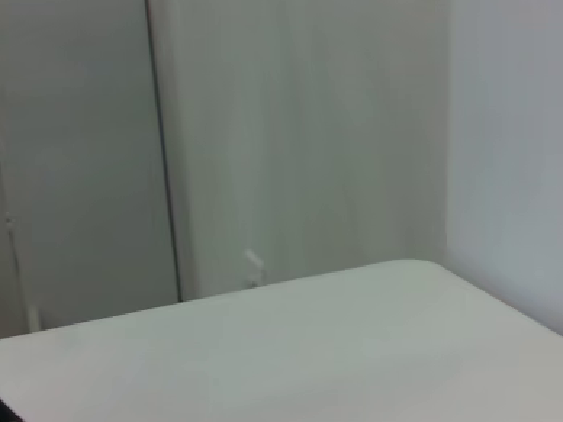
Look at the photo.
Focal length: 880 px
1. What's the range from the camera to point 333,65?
125.7 centimetres
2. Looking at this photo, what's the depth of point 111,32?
206.3 centimetres
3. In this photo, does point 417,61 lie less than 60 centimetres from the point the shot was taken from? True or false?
false
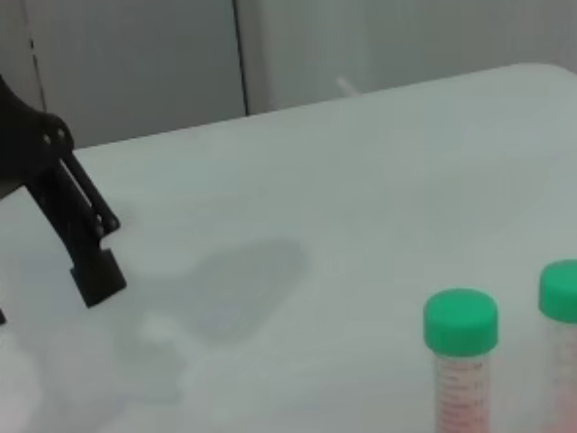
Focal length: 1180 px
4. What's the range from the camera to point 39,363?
55.8 centimetres
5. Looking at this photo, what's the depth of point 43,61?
228.3 centimetres
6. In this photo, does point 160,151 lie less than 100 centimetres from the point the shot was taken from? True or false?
true
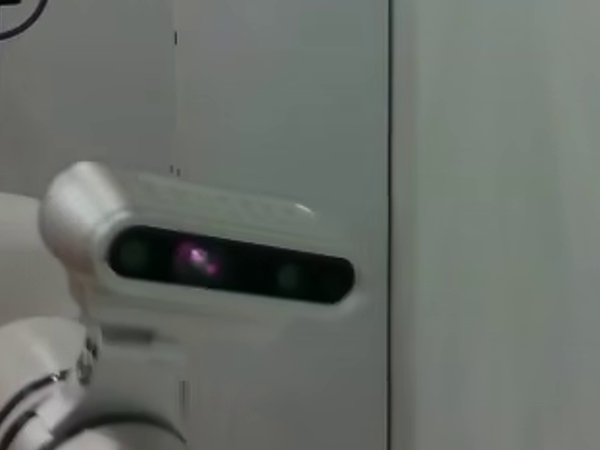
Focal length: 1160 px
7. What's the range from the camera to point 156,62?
217.6 centimetres
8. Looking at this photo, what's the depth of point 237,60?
218.7 centimetres
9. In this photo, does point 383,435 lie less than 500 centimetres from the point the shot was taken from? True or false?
true
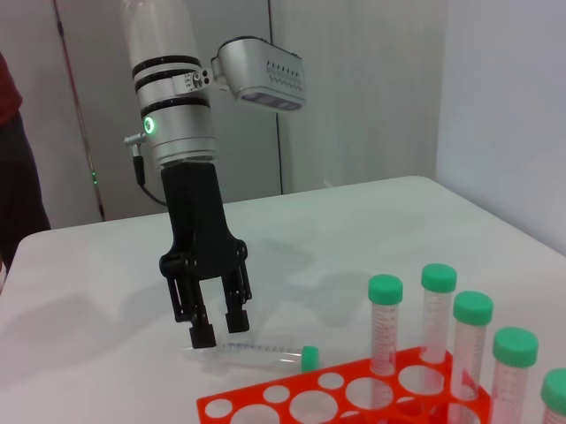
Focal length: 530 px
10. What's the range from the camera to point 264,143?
233.0 centimetres
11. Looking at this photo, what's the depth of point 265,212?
76.8 centimetres
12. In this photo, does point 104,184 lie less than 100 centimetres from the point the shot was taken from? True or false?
false
